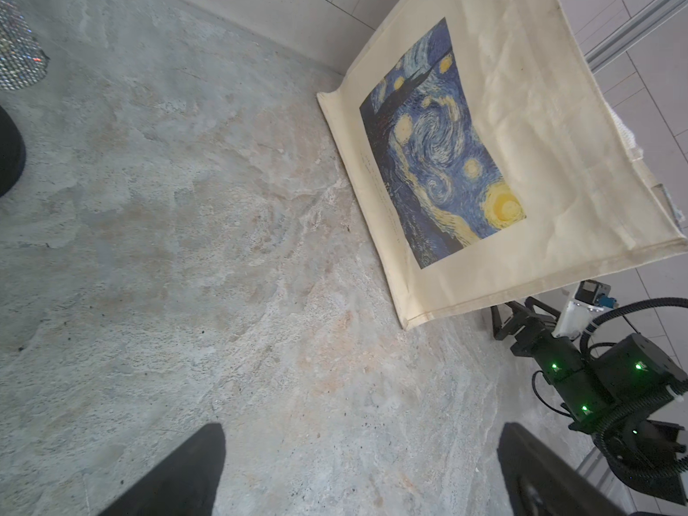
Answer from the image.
Find the gripper-frame vertical offset from the pointing axis to the canvas bag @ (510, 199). Measure in m.
up: 0.017 metres
What forward distance along the tool axis separates the fingertips from the canvas bag? Measure in m.
0.200 metres
Whether the canvas bag is to the gripper's right.
yes
